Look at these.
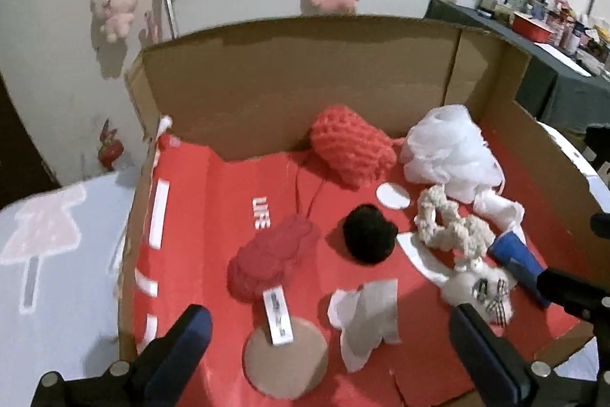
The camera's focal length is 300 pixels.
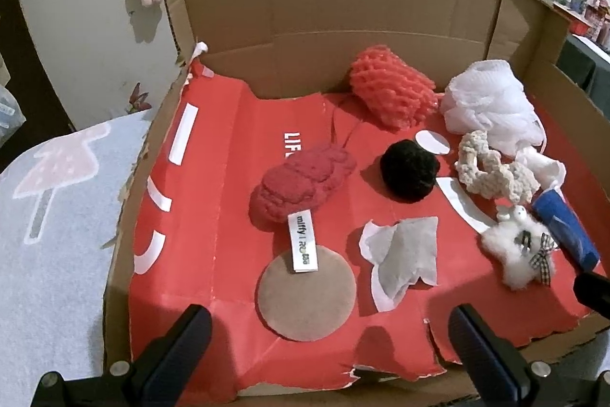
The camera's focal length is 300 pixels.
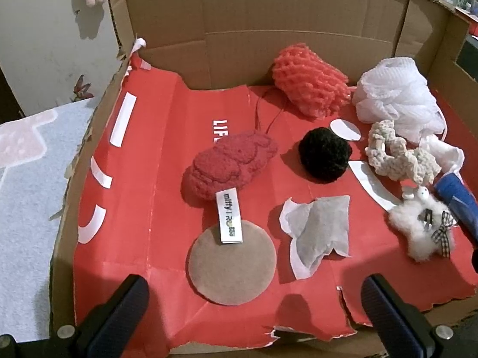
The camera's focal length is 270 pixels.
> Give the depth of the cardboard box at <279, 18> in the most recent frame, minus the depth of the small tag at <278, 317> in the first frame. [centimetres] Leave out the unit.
3.8
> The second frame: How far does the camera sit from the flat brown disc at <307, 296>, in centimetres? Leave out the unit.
15.1
